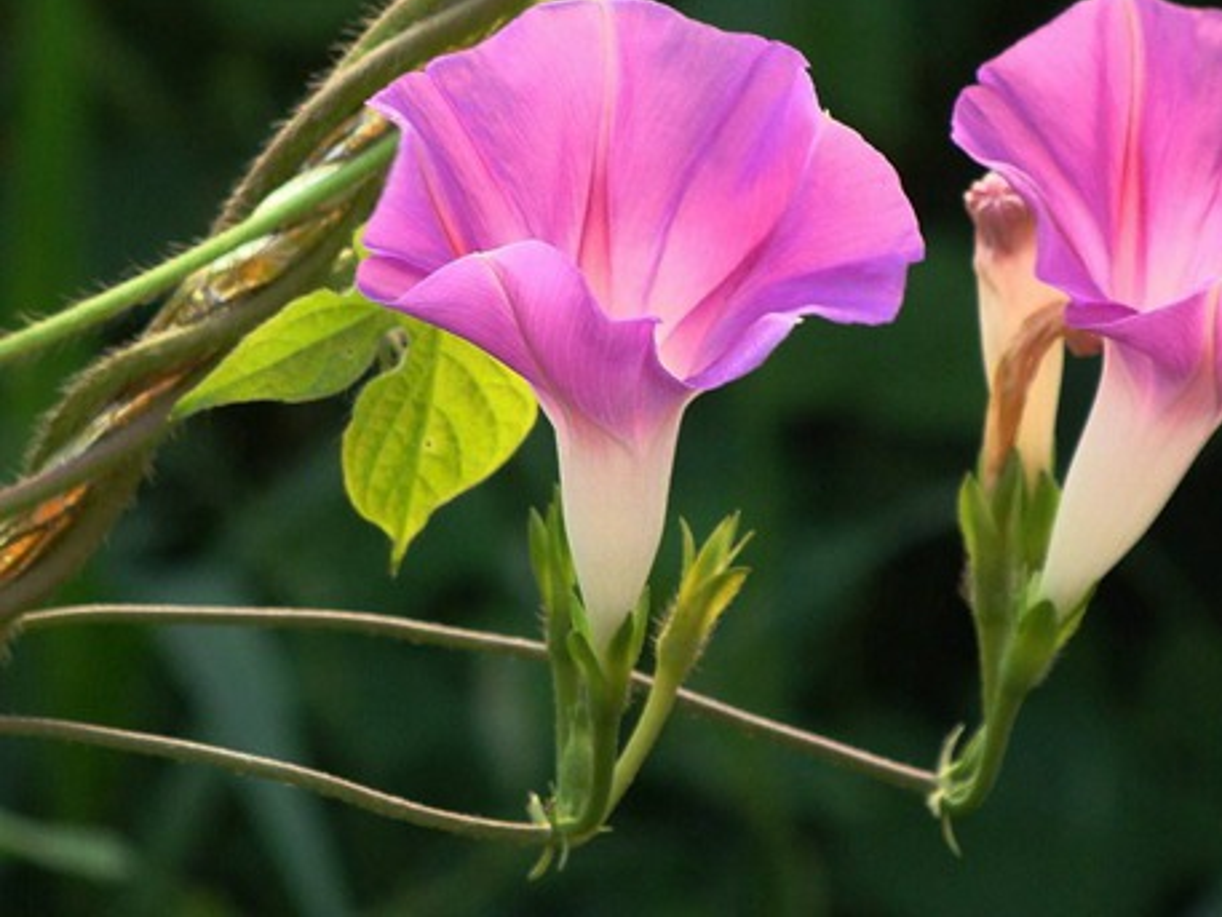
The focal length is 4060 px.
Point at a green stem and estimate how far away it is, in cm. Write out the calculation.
Location: (643, 736)
Edge pixels: (608, 811), (672, 677)
Size in the image = √((672 − 608)² + (811 − 677)²) = 148 px
Physical size ≈ 1.3 cm
Distance from the camera = focal length × physical size ÷ size in the image = 4060 × 1.3 ÷ 148 = 35.7 cm
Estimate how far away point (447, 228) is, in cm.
33.9
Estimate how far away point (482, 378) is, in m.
0.39
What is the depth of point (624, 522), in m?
0.35
